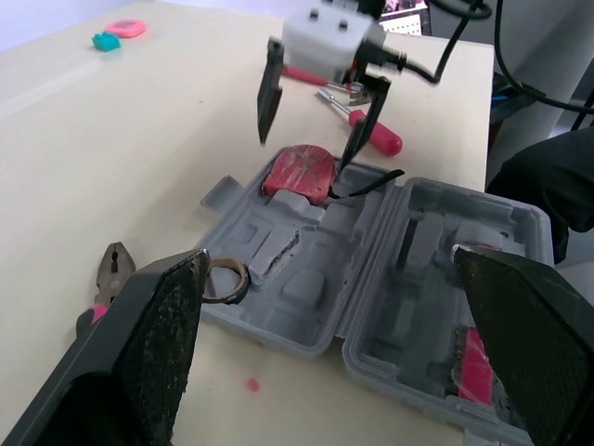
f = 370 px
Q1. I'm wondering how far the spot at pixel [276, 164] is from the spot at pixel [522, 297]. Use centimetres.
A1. 28.9 cm.

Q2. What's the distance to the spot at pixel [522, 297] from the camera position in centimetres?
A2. 7.1 cm.

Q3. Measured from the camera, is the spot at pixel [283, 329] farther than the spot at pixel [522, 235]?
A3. No.

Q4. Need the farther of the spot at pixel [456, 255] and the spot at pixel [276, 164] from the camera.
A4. The spot at pixel [276, 164].

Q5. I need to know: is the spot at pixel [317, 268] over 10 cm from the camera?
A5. Yes.

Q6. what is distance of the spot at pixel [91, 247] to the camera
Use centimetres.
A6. 29.3 cm.

